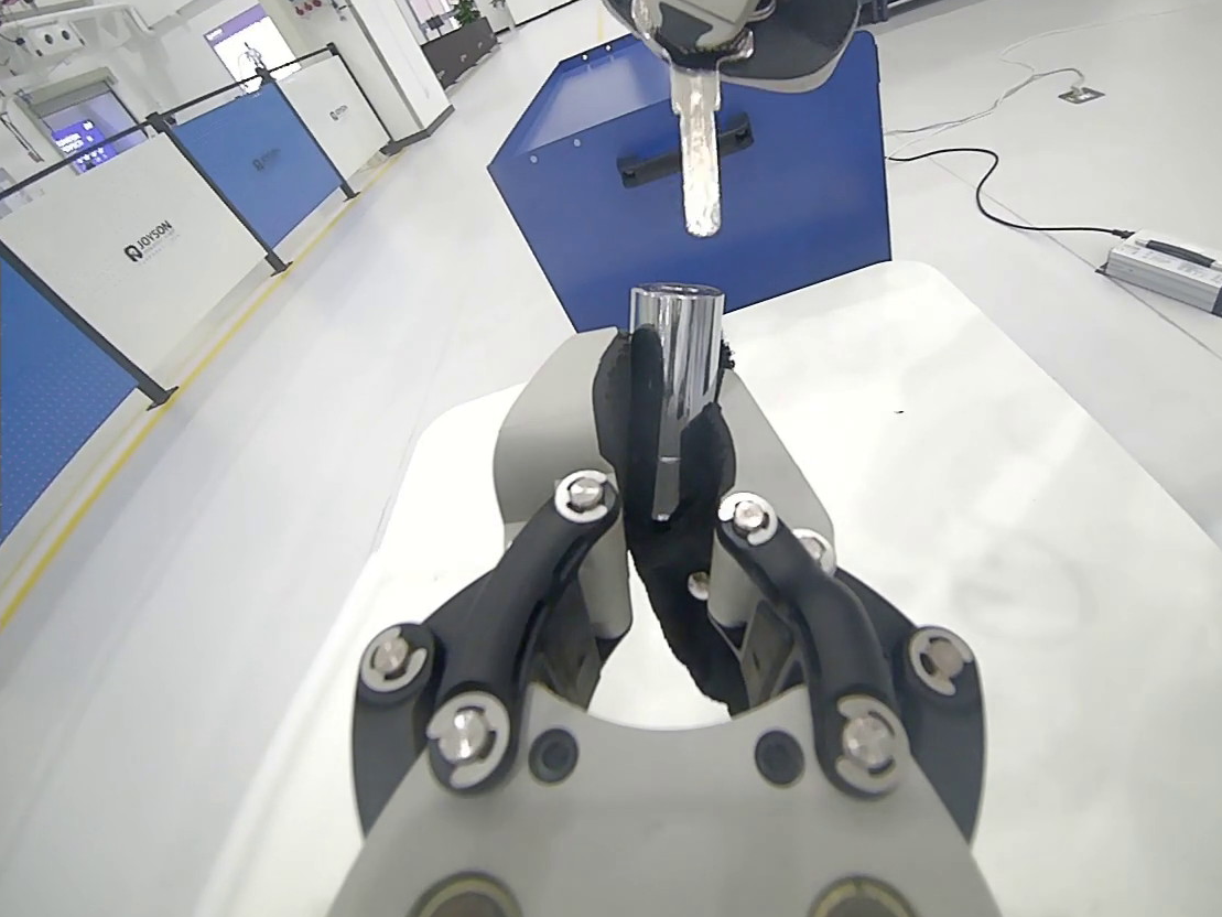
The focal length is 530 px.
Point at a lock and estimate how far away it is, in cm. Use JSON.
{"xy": [676, 345], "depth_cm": 11.3}
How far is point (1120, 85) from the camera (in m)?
1.955
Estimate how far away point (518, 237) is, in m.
2.689
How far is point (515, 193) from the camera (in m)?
0.569
